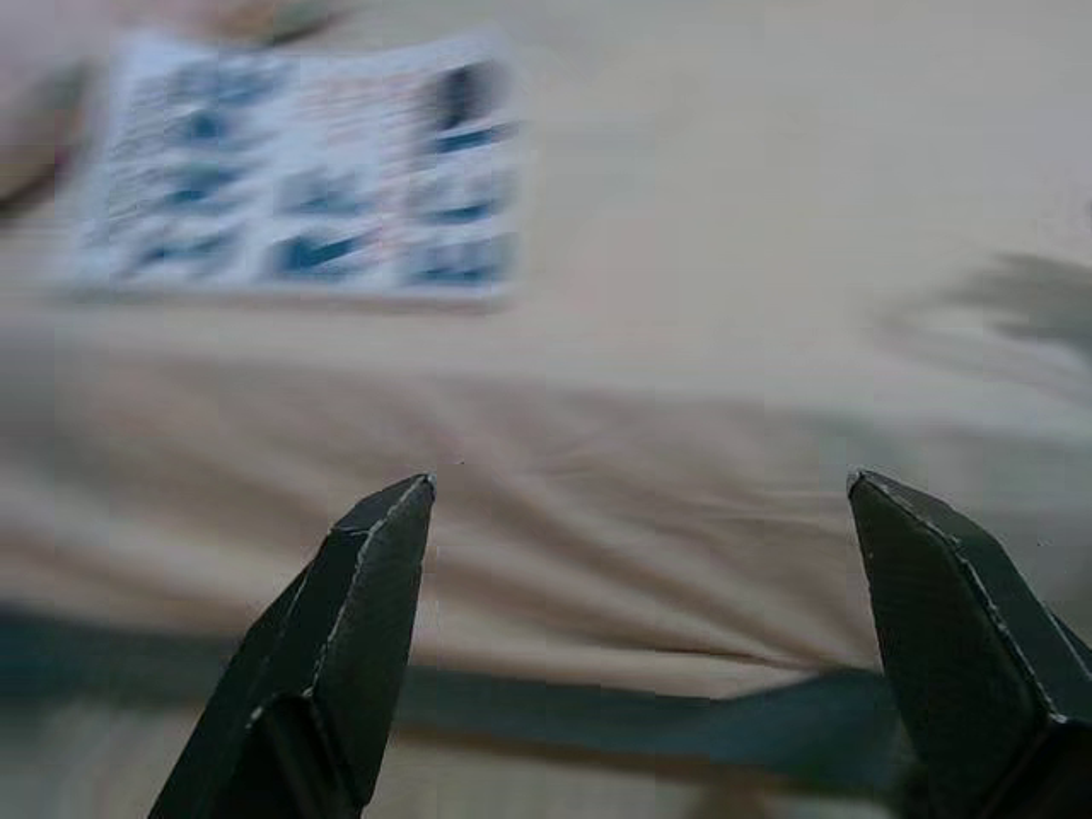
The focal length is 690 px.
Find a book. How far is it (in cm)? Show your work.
Position in the image: (292, 171)
Edge pixels: (81, 157), (520, 168)
Size in pixels = √((520 - 81)² + (168 - 157)²) = 439 px
True size ≈ 22.0 cm
Distance from the camera = focal length · true size / size in pixels = 690 · 22.0 / 439 = 34.6 cm
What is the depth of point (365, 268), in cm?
29.6
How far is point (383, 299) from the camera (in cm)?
29.0
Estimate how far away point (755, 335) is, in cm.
29.8
